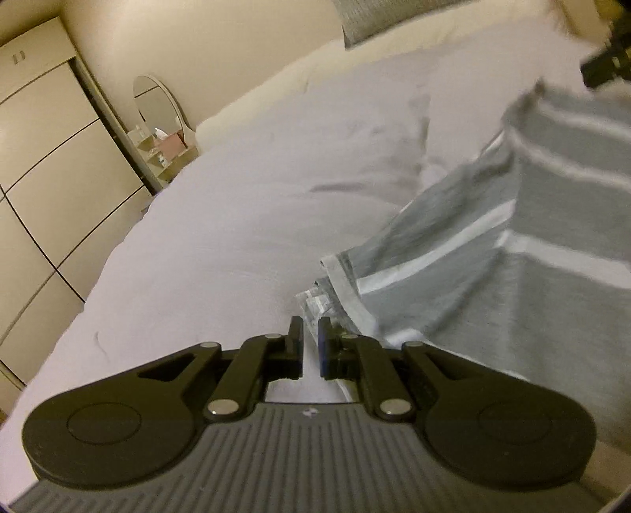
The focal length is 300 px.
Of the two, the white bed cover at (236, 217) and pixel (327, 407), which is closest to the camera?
pixel (327, 407)
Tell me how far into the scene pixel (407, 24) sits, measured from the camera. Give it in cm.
53.8cm
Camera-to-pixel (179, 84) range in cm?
114.7cm
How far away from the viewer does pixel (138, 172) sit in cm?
168.2cm
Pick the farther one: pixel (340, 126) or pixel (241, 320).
pixel (340, 126)
